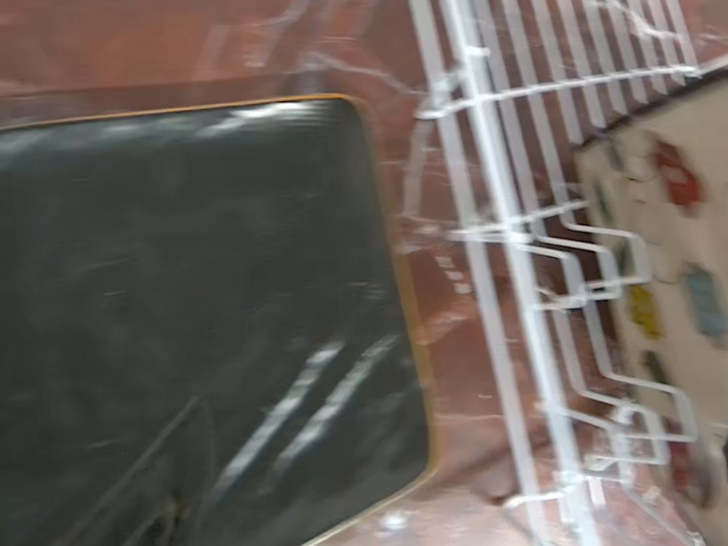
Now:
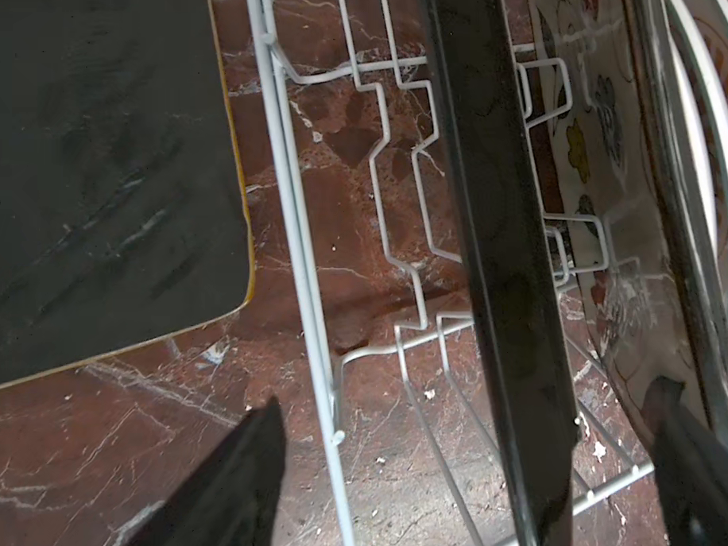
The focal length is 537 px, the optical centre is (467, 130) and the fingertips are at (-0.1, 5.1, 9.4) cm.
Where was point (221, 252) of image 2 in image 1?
[405, 419]
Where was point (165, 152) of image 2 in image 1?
[351, 323]
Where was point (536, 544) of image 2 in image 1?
out of view
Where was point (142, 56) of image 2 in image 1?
[329, 231]
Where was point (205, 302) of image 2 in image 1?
[398, 472]
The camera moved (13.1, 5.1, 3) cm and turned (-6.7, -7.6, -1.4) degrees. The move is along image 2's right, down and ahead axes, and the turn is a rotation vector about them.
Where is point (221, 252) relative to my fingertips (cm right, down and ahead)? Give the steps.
In image 1: (405, 419)
Lens distortion: small
With the camera's turn undone = (405, 419) rotated by (6.7, 7.6, 1.4) degrees = (472, 340)
Shift in x = 472 - 221 = 251 px
Pixels from centre = 472 - 467 = 5 px
Depth = (focal length * move right - pixels from centre * move ahead) / shift = (537 * 13.1 - 5 * 3) / 251 = (7034.7 - 15) / 251 = 7019.7 / 251 = 28.0 cm
Right of the camera ~ -12.9 cm
Down from the camera ~ 6.0 cm
Offset = (right, down, depth) - fingertips = (-12.9, 6.0, 28.0) - (-0.1, 5.1, 9.4) = (-12.8, 0.9, 18.6) cm
Would closing now pinch that exact spot? no
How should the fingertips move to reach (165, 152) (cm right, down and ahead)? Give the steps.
In image 1: (351, 323)
Lens distortion: small
With the camera's turn undone = (351, 323) rotated by (6.7, 7.6, 1.4) degrees = (423, 250)
Shift in x = 423 - 165 = 258 px
Pixels from centre = 423 - 467 = -44 px
Depth = (focal length * move right - pixels from centre * move ahead) / shift = (537 * 13.1 - (-44) * 3) / 258 = (7034.7 - (-132)) / 258 = 7166.7 / 258 = 27.8 cm
Right of the camera = (x - centre x) * depth / focal length = (165 - 467) * 27.8 / 537 = -15.6 cm
Down from the camera = (y - centre y) * depth / focal length = (152 - 130) * 27.8 / 537 = 1.1 cm
Offset = (right, down, depth) - fingertips = (-15.6, 1.1, 27.8) - (-0.1, 5.1, 9.4) = (-15.5, -4.0, 18.4) cm
Would closing now pinch that exact spot? no
